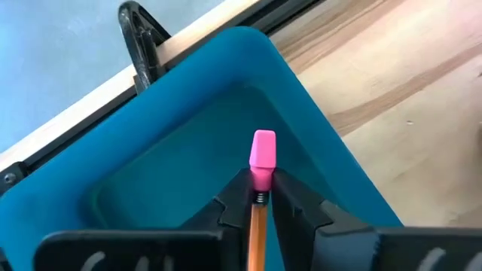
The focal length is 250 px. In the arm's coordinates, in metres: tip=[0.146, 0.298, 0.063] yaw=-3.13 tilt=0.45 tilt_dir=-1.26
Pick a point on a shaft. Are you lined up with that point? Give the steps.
Shaft: pixel (257, 225)
Going straight down, the gripper lands at: (265, 180)
Gap right in the picture: about -0.002 m
Gap up in the picture: about -0.018 m
Picture right, in the arm's axes = (cos(yaw), sin(yaw)) = (cos(-3.13), sin(-3.13)) = (-1.000, -0.012)
Picture up, in the arm's axes = (-sin(yaw), cos(yaw)) = (0.012, -1.000)
Move = gap right * picture right + gap up * picture up = -0.002 * (-1.000, -0.012) + (-0.018) * (0.012, -1.000) = (0.002, 0.018) m
Goal = tip + move = (0.146, 0.298) + (0.002, 0.018) = (0.148, 0.316) m
Distance to move = sqrt(0.002^2 + 0.018^2) = 0.018 m
Lined up (within 0.02 m)? 0.018 < 0.02, so yes
